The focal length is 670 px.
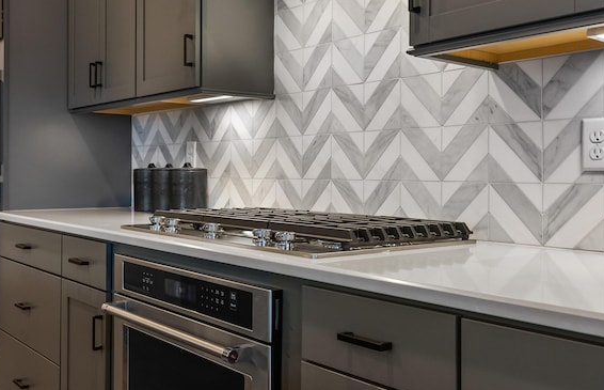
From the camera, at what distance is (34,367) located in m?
2.56

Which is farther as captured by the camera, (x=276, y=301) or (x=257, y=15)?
(x=257, y=15)

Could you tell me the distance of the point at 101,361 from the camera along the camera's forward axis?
2.11 metres

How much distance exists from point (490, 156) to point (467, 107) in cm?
15

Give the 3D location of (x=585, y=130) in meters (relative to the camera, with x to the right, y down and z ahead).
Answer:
(0.66, -0.15, 1.56)

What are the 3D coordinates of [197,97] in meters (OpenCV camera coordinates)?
(-0.39, -0.37, 2.53)

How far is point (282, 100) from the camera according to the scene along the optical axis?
244 cm

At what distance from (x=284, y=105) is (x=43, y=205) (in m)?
1.35

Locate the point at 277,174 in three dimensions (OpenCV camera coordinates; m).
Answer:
(-0.09, -0.07, 2.47)

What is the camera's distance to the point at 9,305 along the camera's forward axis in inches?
110

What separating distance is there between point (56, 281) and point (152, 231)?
0.64m

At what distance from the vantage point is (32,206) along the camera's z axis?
3040 millimetres

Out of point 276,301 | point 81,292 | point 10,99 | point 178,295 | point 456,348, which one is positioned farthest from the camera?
point 10,99

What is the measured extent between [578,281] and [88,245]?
1.55 m

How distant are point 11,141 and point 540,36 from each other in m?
2.39

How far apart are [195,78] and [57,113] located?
115 centimetres

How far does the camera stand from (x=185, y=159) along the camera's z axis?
2.99 metres

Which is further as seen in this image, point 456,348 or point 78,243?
point 78,243

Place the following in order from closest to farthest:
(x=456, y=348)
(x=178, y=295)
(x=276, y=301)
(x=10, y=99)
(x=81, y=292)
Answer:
(x=456, y=348), (x=276, y=301), (x=178, y=295), (x=81, y=292), (x=10, y=99)

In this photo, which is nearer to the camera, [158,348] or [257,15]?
[158,348]

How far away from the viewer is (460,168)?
1.84m

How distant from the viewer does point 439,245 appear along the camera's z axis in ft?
5.40

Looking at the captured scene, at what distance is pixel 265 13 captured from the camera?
2.46 m
